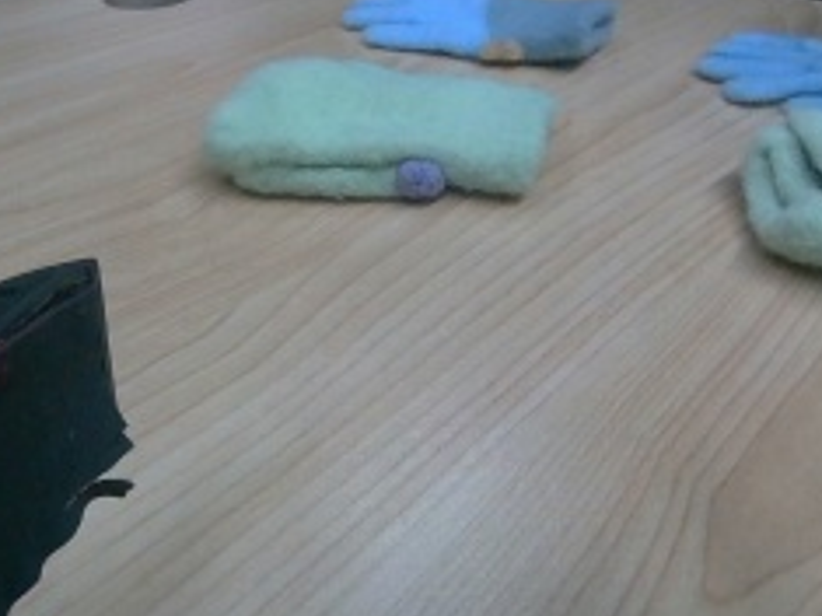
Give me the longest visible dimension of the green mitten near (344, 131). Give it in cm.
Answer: approx. 10.7 centimeters
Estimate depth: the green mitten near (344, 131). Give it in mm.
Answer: approx. 243 millimeters
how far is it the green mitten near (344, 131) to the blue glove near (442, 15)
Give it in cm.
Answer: approx. 14.8 centimeters
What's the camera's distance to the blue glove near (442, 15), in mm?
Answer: approx. 364 millimeters
